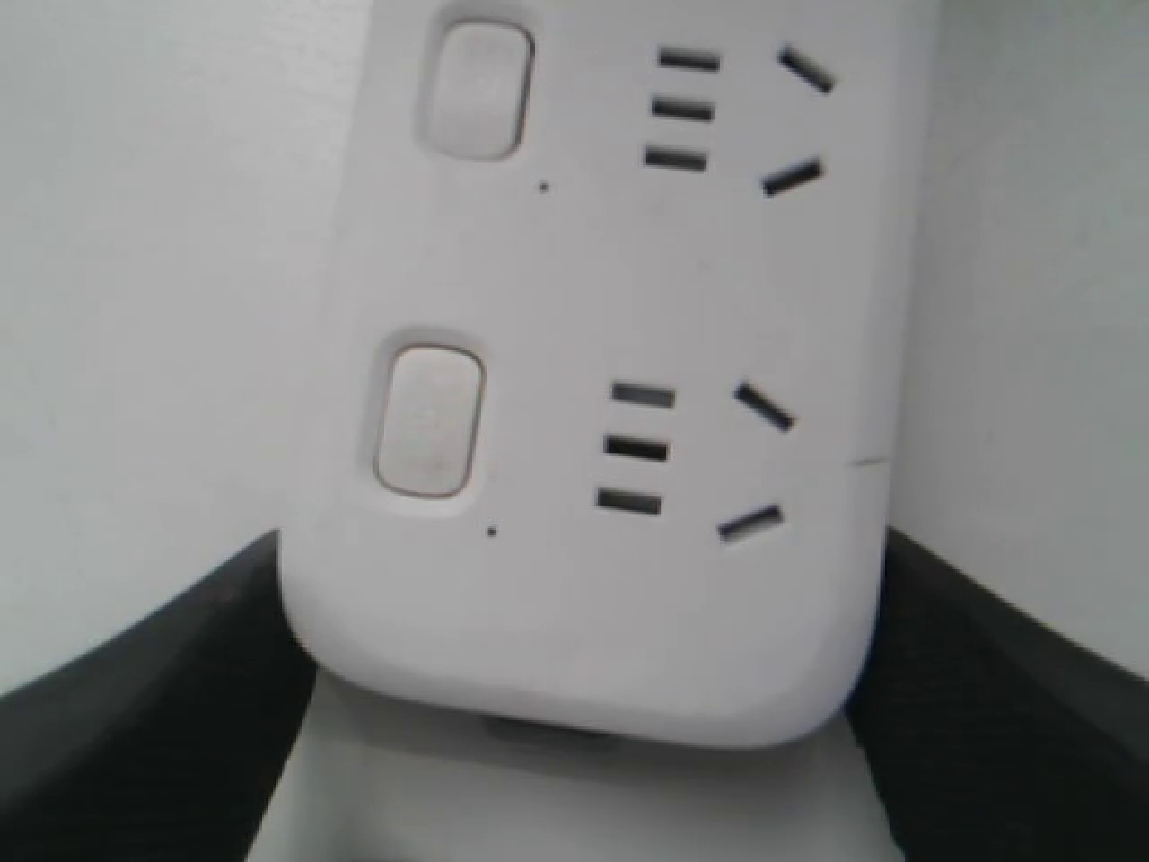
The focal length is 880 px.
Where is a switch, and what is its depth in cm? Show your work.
Pixel: (476, 94)
Opposite edges: (433, 83), (526, 97)
Size in the image = sqrt((526 - 433)**2 + (97 - 83)**2) = 94 px
Actual size ~ 1.1 cm
Distance from the camera = focal length * actual size / size in the image = 880 * 1.1 / 94 = 10.3 cm
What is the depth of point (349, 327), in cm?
10.2
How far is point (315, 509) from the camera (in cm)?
9.9
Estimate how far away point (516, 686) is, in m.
0.10
